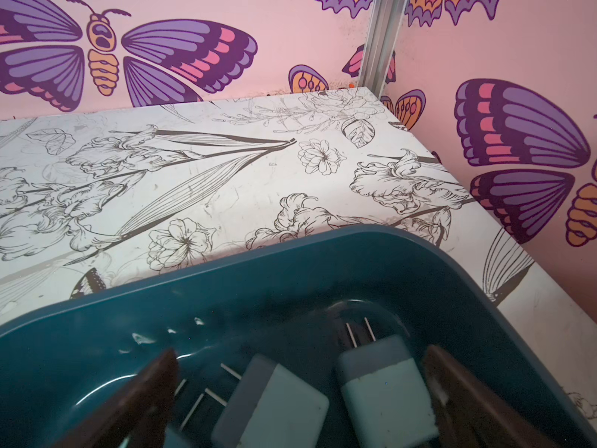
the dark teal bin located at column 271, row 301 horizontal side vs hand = left
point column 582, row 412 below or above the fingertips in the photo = below
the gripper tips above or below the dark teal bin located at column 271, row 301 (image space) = below
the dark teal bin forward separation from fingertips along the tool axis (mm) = 61
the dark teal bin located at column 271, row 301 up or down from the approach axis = down
